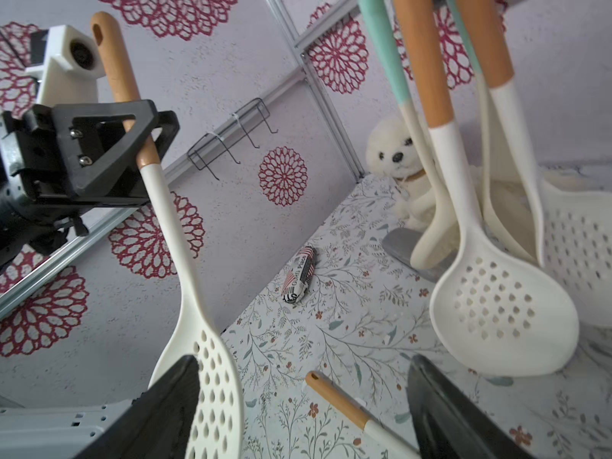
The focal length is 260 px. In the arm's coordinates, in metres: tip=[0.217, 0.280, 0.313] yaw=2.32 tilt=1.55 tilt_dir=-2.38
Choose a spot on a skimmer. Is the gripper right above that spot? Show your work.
Skimmer: pixel (180, 254)
Where the gripper would land: below the image
Offset right in the image ≈ -0.080 m
Offset up in the image ≈ 0.089 m
Image right, in the arm's axes = (cos(yaw), sin(yaw)) = (cos(2.32), sin(2.32)) = (-0.681, 0.732)
Image up, in the arm's axes = (-sin(yaw), cos(yaw)) = (-0.732, -0.681)
Move = offset right × image right + offset up × image up = -0.080 × (-0.681, 0.732) + 0.089 × (-0.732, -0.681) = (-0.011, -0.119) m
Goal = tip + move = (0.217, 0.280) + (-0.011, -0.119) = (0.206, 0.161) m
Length of the move = √((-0.011)² + (-0.119)²) = 0.120 m
Lined up (within 0.02 m)? 0.120 ≥ 0.02, so no
